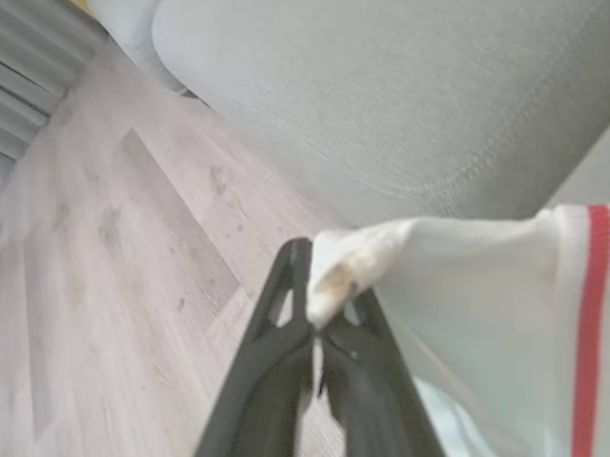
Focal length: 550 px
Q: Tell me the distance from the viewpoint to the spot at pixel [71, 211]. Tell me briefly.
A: It's about 211 cm away.
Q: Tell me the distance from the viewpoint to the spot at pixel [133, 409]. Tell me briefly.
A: It's about 120 cm away.
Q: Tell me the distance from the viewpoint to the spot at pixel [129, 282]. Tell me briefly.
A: It's about 150 cm away.
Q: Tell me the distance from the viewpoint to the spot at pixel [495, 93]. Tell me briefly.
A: It's about 43 cm away.
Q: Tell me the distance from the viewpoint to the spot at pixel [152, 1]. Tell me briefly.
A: It's about 137 cm away.
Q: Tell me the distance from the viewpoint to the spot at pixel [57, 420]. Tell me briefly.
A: It's about 141 cm away.
